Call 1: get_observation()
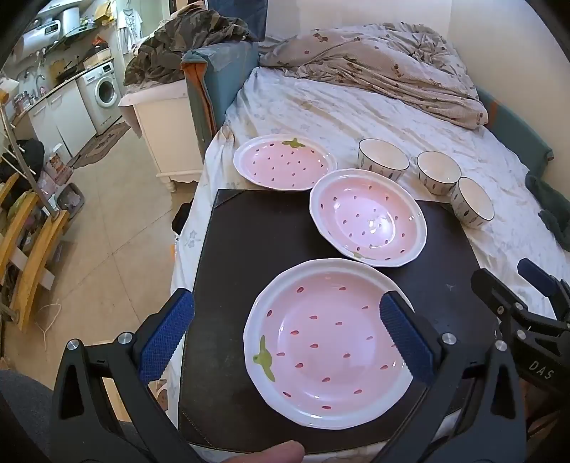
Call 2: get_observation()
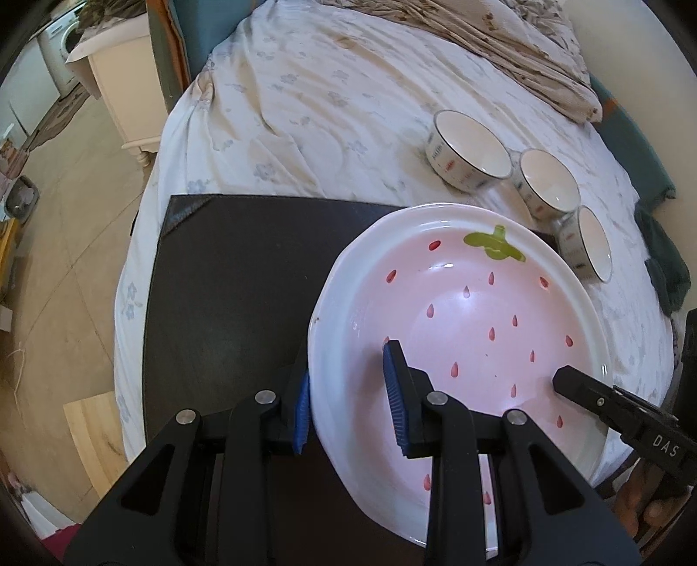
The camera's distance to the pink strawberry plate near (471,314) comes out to 14.5cm.
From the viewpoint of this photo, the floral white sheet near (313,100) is 29.1cm away.
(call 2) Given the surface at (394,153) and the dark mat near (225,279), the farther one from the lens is the surface at (394,153).
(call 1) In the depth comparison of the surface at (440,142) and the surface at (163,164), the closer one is the surface at (440,142).
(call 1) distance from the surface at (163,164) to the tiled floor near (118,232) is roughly 42.0cm
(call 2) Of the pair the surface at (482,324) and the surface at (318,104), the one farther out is the surface at (318,104).
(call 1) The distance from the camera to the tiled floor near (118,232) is 87.0cm.
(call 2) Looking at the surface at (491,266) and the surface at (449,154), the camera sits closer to the surface at (491,266).
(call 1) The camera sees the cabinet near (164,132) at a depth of 73.1cm.
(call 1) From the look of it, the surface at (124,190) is 105.5cm from the camera.
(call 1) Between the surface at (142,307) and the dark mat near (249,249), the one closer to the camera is the dark mat near (249,249).
